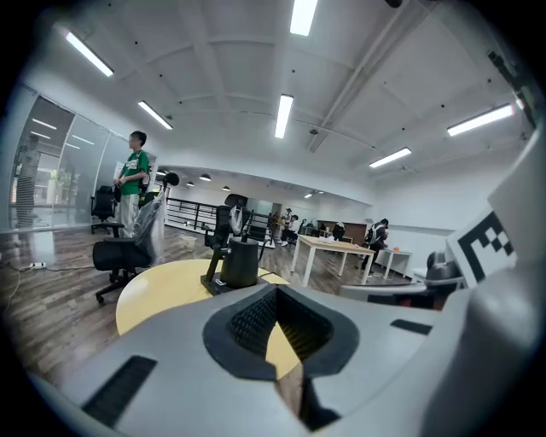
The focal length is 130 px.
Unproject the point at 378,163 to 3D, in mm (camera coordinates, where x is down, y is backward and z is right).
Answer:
(-1422, -2599, 2653)

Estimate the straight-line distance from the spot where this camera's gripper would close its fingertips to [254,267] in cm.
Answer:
35.6

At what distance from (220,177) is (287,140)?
3.422 metres

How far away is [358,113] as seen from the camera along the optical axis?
6.722ft

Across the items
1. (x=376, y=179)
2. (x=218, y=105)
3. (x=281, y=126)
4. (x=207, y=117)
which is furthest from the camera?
(x=376, y=179)

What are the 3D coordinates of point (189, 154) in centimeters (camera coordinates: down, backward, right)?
(-227.4, -373.5, -294.0)

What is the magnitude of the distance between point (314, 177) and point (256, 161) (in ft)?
6.465

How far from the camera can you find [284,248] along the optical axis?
4437 millimetres

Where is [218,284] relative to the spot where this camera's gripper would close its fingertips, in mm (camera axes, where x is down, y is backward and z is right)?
(175, -290, -201)

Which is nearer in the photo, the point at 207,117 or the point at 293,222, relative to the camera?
the point at 207,117

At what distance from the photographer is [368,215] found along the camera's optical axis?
14.919 ft

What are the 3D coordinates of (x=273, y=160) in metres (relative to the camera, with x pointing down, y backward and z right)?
(-1.895, -3.960, -0.025)

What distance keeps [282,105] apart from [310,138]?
204.3cm

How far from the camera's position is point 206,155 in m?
3.796

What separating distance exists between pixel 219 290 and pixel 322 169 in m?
4.555

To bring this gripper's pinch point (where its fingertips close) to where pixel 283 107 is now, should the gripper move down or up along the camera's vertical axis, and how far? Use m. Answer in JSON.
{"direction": "up", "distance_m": 1.979}

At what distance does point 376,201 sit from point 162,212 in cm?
593.1

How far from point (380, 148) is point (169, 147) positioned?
694.5cm

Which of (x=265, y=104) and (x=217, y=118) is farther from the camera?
(x=217, y=118)

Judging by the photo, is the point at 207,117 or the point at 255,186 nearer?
the point at 207,117

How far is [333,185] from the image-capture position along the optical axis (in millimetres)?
4107

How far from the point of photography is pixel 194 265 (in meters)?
0.549

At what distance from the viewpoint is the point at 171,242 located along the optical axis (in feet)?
8.138

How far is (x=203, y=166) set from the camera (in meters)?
3.818

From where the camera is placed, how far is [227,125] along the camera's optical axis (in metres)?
3.451

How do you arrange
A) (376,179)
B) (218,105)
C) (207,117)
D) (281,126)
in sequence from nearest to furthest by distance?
(281,126) < (218,105) < (207,117) < (376,179)

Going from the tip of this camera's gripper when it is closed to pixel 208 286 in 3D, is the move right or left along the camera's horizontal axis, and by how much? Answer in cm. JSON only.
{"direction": "left", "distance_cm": 23.3}
